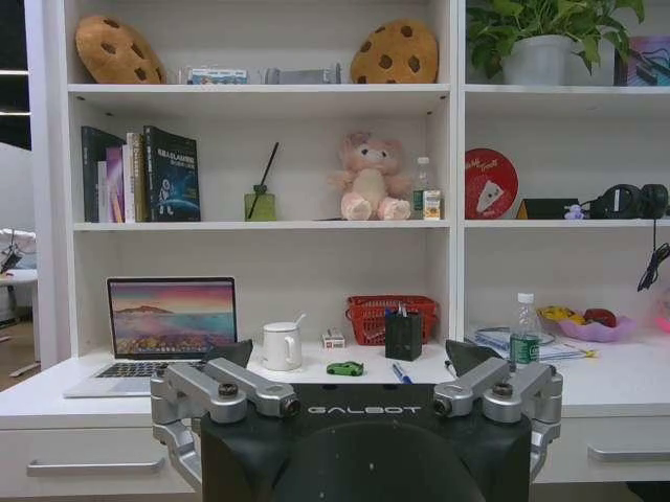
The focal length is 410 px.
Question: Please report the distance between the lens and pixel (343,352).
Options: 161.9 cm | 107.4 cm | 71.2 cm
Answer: 107.4 cm

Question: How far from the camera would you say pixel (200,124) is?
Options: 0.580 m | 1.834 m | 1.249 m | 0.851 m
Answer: 1.249 m

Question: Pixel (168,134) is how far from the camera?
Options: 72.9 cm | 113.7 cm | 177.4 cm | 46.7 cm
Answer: 113.7 cm

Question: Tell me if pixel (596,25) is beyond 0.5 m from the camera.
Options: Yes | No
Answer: Yes

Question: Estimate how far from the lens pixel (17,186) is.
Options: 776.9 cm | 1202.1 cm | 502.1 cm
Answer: 502.1 cm

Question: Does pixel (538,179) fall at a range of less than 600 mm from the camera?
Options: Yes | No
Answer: No

